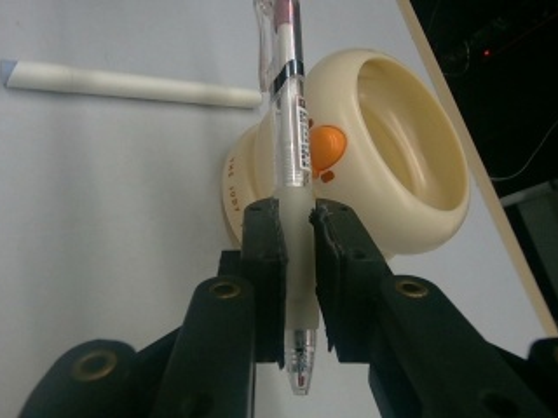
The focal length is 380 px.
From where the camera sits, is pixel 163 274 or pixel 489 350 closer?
pixel 489 350

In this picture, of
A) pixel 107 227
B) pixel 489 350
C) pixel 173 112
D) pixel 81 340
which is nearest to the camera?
pixel 489 350

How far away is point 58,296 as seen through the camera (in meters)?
0.149

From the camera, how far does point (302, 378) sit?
0.097 meters

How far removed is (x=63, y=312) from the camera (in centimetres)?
14.9

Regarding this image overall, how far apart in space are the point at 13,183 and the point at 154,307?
8.0 centimetres

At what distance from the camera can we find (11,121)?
0.532 feet

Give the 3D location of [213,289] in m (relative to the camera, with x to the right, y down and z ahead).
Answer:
(-0.013, 0.015, 0.072)

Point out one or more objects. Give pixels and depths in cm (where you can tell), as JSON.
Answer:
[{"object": "clear pen", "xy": [290, 131]}, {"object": "cream ringed holder", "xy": [389, 147], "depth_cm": 22.1}]

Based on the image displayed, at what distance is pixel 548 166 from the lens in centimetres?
133.1

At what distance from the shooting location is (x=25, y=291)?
14.3 cm

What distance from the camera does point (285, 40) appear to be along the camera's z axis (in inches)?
3.93

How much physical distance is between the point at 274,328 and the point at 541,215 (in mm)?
1650

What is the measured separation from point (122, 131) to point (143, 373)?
16.1 cm

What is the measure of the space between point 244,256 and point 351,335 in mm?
27

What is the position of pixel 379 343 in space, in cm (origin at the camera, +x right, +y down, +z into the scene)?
(1.9, 2.6, 7.3)

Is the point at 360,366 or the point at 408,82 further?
the point at 360,366

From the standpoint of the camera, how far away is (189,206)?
201 mm
